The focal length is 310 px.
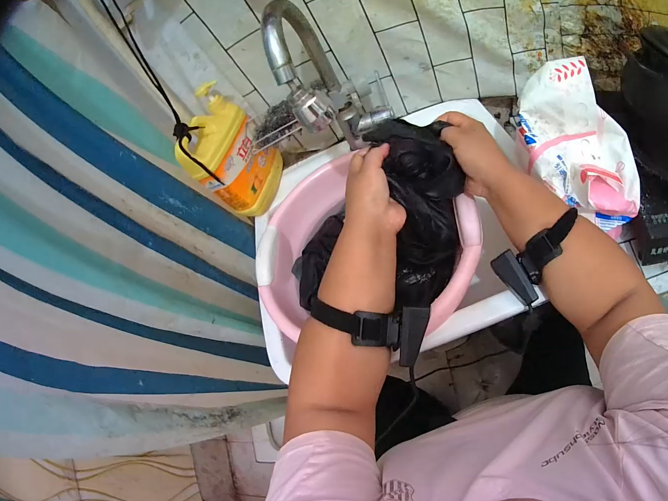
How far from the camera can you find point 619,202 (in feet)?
0.807

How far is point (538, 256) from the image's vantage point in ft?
0.927

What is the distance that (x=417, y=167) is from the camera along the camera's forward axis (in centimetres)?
37.3

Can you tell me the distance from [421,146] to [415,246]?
0.136 m

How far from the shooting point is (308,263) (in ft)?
1.722

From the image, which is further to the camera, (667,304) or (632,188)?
(667,304)

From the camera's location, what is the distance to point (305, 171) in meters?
0.592

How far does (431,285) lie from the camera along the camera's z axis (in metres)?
0.417

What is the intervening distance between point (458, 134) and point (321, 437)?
37.0 cm

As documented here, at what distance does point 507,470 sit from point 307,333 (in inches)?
9.58

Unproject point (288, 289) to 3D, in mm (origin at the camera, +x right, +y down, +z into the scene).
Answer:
(-77, 63, 508)

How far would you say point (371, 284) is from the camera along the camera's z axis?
0.323 metres

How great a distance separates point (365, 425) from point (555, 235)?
0.299m

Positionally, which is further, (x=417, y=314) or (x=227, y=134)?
(x=227, y=134)

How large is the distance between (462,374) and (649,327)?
38.60 inches

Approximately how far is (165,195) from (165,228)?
5.5cm

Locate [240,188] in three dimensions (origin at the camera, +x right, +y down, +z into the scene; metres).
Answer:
(-0.167, -0.107, 0.517)

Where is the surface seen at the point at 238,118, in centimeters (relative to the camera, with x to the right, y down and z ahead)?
(-17.5, -22.5, 48.0)

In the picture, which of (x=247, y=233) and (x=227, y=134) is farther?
(x=247, y=233)

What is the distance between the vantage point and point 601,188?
0.258 metres

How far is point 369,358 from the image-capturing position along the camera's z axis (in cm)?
31.2
